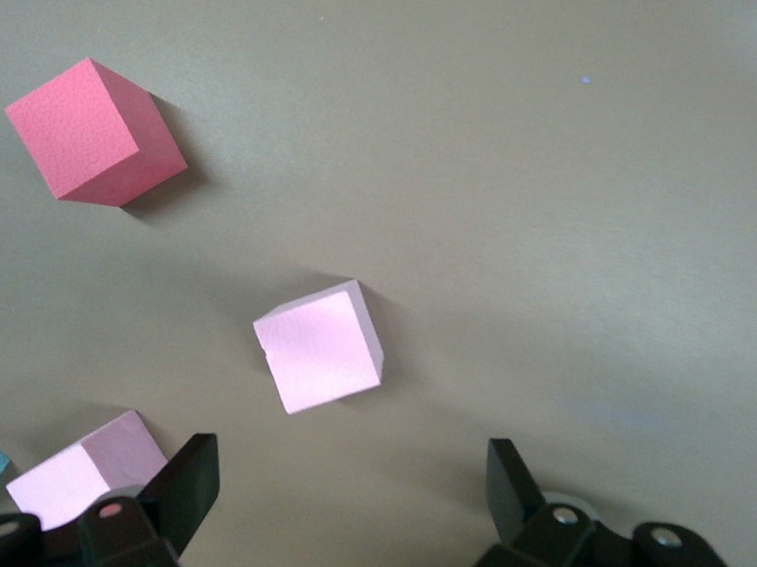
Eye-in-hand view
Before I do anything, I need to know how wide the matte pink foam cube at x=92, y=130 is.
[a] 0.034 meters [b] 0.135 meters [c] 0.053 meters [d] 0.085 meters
[d] 0.085 meters
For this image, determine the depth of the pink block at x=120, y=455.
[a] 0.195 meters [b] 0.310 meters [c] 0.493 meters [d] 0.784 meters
[b] 0.310 meters
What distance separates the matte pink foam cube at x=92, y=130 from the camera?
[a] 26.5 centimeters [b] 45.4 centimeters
[a] 26.5 centimeters
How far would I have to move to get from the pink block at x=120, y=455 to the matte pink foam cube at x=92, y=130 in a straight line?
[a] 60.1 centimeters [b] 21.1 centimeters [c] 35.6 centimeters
[b] 21.1 centimeters
